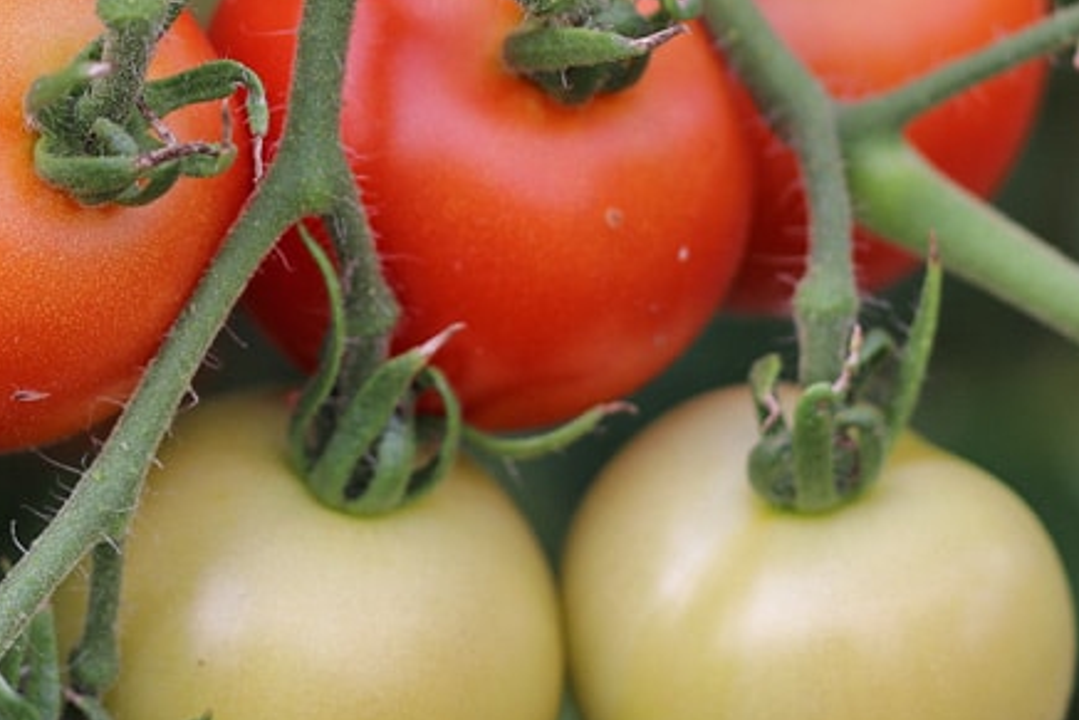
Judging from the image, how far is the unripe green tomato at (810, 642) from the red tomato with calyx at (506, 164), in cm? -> 3.5cm
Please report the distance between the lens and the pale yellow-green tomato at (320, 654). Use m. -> 0.246m
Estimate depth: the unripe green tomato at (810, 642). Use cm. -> 25.0cm
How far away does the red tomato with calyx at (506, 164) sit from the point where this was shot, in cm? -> 25.4cm
